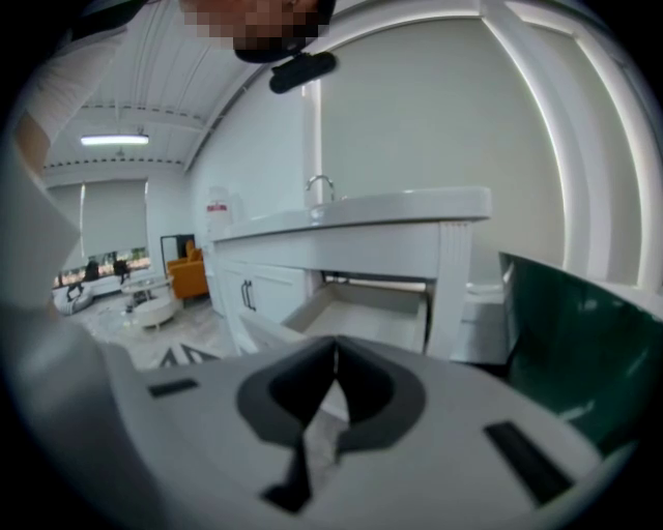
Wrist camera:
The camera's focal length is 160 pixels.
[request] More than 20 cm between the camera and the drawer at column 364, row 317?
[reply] yes
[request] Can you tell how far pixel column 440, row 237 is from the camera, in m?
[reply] Depth: 0.221 m.
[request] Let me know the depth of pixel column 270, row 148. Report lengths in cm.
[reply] That's 105.5 cm.
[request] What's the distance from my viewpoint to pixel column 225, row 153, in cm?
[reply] It's about 152.0 cm away.
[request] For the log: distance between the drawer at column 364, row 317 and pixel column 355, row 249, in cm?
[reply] About 17.4 cm.
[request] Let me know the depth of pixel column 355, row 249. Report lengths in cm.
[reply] I'd say 30.5 cm.
